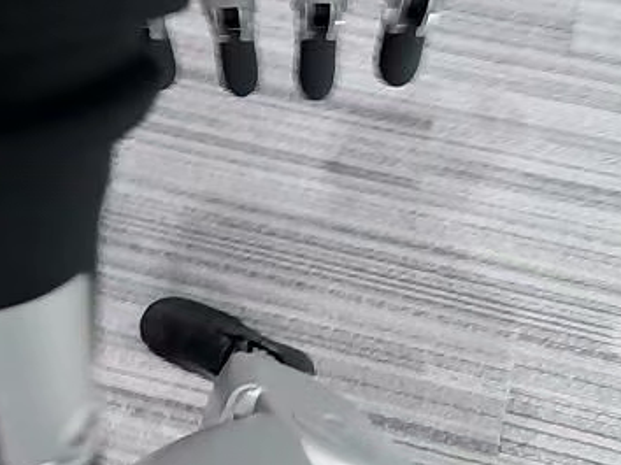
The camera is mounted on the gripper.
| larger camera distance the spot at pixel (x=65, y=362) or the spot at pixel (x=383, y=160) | spot at pixel (x=383, y=160) |
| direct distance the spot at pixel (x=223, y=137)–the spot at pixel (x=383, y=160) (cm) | 17.5 |
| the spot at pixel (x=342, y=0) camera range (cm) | 16.7 |
